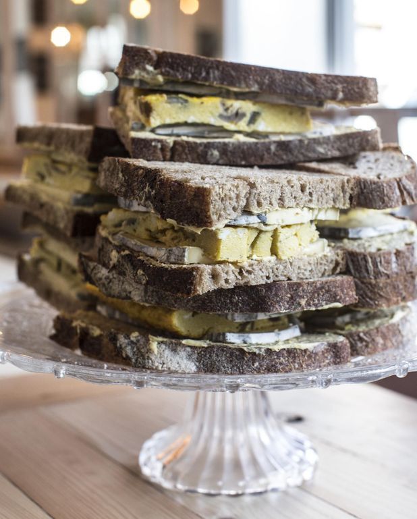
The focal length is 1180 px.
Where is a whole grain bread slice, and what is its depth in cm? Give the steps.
Pixel: (193, 352)
Endpoints: (52, 336), (347, 360)
Size in pixels = sqrt((347 - 52)^2 + (360 - 336)^2) = 296 px
Physical size ≈ 15.3 cm
Depth = focal length * physical size / size in pixels = 1180 * 15.3 / 296 = 61.0 cm
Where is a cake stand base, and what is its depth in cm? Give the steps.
Pixel: (228, 447)
Endpoints: (140, 451), (312, 446)
Size in pixels = sqrt((312 - 140)^2 + (451 - 446)^2) = 172 px
Physical size ≈ 9.5 cm
Depth = focal length * physical size / size in pixels = 1180 * 9.5 / 172 = 65.2 cm
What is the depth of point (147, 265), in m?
0.597
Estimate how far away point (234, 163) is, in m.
0.671
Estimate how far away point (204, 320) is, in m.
0.619
